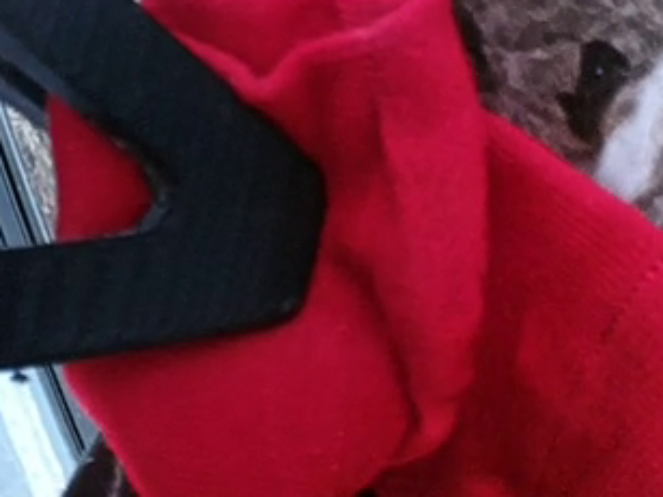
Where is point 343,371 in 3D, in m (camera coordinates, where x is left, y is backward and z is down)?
(-0.001, -0.065, 0.011)

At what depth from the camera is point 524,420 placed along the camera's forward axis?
0.215 ft

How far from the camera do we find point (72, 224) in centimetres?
6.3

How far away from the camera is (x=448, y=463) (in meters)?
0.072

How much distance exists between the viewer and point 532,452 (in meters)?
0.066

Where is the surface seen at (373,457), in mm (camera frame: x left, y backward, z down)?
(-4, -66, 19)

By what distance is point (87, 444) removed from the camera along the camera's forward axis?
197 mm

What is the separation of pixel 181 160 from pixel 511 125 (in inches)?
1.13

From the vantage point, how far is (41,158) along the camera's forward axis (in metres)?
0.162

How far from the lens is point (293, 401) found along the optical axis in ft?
0.209

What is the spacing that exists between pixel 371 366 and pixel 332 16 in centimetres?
3.1

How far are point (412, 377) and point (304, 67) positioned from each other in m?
0.029

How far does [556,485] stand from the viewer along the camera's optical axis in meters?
0.065

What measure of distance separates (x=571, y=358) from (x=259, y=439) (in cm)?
2.8

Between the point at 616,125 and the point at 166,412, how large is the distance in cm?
4.5

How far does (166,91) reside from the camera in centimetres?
5.8

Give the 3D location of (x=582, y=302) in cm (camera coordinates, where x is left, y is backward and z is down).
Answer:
(-2.1, -5.9, 0.5)
